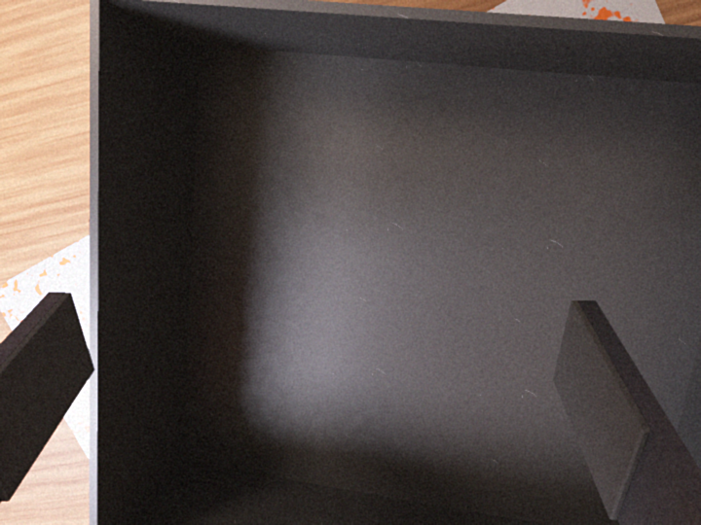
What's the camera's distance to the bin at 377,256? I need it in cm.
Answer:
19.1 centimetres
What's the distance to the spot at 433,461 from the camera position? I need it in cm.
Answer:
20.3 centimetres
nearer the camera? the spot at 681,142 or the spot at 232,302
Answer:
the spot at 681,142
Quick one: depth of the spot at 233,297? I need it in cm.
Answer:
20.2 centimetres
Calculate the distance from the bin at 377,256 to the spot at 681,142. I need it in cm.
Answer:
10.1 centimetres
Which one is closer up, the spot at 206,1 or the spot at 328,247?
Answer:
the spot at 206,1
Where along the depth axis is the spot at 147,95, counting from the camera? I need it in cm.
Answer:
15.7 centimetres
